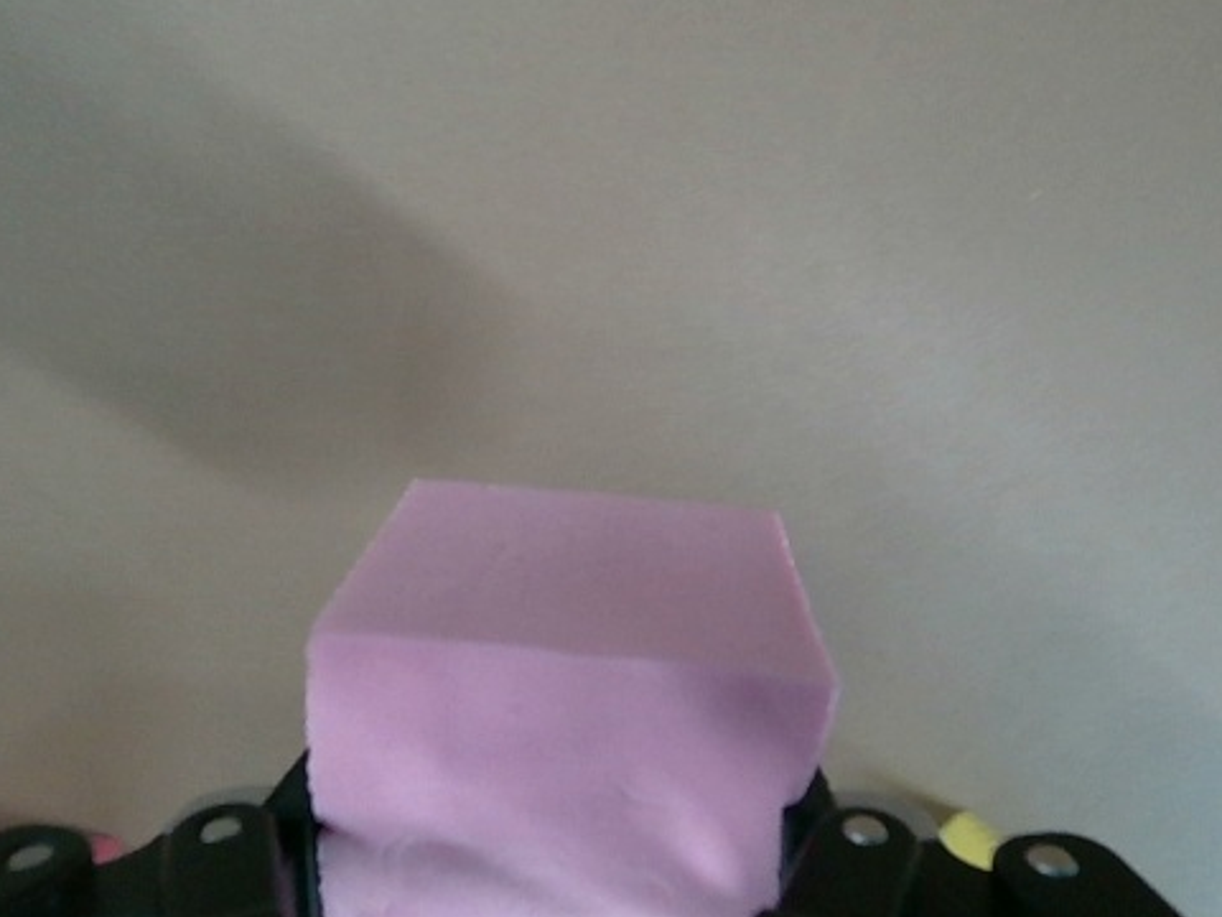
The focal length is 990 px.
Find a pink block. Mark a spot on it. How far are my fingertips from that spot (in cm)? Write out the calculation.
Where the fingertips would meet: at (567, 770), depth ≈ 16.4 cm
Pink block: at (574, 691), depth ≈ 11.2 cm
Ahead = object depth - fingertip depth = 11.2 - 16.4 = -5.2 cm
Right of the fingertips ≈ 0.4 cm
Down from the fingertips ≈ -2.9 cm
Total distance = √(ahead² + right² + down²) = √((-5.2)² + 0.4² + (-2.9)²) = 6.0 cm
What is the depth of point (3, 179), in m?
0.238
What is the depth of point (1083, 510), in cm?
30.5
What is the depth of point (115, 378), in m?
0.254
